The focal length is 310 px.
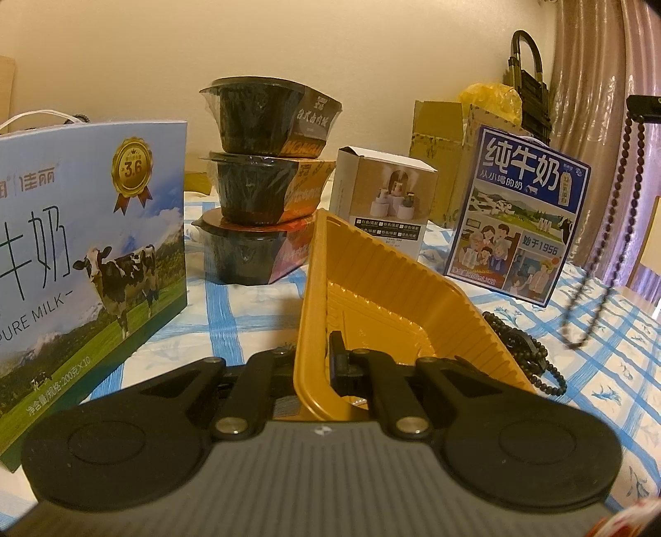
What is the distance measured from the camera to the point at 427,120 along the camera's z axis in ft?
3.070

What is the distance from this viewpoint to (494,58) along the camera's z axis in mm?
1236

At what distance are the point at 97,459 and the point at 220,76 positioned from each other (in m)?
1.197

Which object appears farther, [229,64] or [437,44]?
[437,44]

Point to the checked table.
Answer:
(599, 372)

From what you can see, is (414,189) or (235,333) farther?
(414,189)

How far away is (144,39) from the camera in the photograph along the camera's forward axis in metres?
0.759

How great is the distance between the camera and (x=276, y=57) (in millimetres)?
968

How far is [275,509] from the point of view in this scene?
37 mm

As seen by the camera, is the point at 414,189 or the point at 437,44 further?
the point at 437,44

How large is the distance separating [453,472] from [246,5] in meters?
1.314

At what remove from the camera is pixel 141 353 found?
0.793 feet

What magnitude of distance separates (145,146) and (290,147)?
178mm

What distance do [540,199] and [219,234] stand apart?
51.3 cm

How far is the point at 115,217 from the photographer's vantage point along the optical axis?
0.635ft

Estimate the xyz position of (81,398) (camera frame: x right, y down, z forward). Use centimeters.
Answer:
(-19.5, 11.1, 17.3)

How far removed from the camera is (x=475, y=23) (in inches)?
43.92

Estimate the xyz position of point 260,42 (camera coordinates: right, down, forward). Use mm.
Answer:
(-231, -822, 921)

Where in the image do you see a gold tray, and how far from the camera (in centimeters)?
[372, 264], 34.2 centimeters
